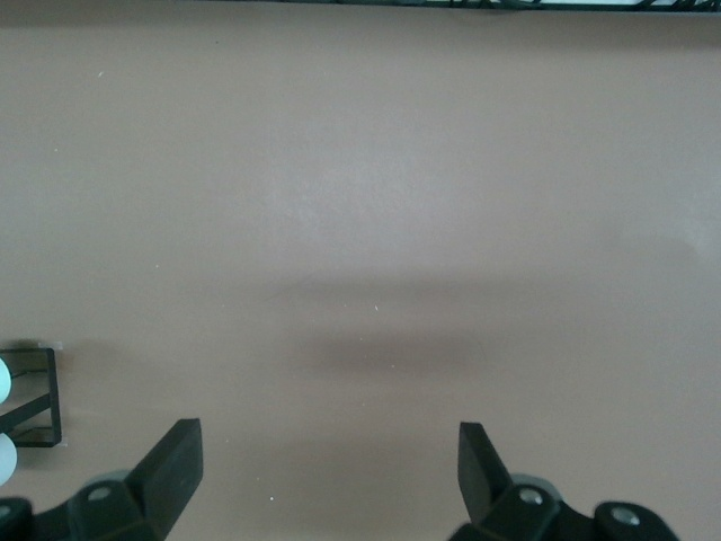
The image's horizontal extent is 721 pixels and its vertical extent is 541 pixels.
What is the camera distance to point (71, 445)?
23.00 inches

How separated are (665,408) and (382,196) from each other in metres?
0.47

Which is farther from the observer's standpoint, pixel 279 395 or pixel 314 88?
pixel 279 395

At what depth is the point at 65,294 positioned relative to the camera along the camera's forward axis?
0.56 meters

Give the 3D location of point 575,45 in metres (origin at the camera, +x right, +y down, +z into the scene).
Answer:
(0.261, -0.279, 0.532)

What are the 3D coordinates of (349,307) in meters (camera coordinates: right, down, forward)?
(-0.017, 0.045, 0.564)

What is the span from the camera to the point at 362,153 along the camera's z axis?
1.791ft

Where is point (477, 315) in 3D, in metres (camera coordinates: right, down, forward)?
(0.147, 0.055, 0.565)

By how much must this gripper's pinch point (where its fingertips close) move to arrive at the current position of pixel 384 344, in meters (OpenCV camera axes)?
(0.039, 0.034, 0.405)

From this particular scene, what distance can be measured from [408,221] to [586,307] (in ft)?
0.84

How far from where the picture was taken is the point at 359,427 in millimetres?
580

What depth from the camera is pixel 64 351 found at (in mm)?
572

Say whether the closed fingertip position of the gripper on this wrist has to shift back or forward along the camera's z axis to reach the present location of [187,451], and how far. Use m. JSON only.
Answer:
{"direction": "back", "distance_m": 0.026}

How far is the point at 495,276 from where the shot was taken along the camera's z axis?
56.0 cm

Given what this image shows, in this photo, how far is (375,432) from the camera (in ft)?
1.90

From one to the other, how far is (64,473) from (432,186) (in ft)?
2.05

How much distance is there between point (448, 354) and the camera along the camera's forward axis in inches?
22.43

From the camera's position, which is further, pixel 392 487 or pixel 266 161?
pixel 392 487

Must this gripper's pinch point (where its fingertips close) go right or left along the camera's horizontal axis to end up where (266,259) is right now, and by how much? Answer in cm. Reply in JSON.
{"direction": "left", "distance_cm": 11.3}

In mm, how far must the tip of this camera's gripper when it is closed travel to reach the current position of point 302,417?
442

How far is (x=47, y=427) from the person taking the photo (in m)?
0.58

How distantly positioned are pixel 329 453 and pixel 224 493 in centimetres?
15.5

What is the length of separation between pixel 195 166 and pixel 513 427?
0.54 meters

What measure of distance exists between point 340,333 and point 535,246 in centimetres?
27.4
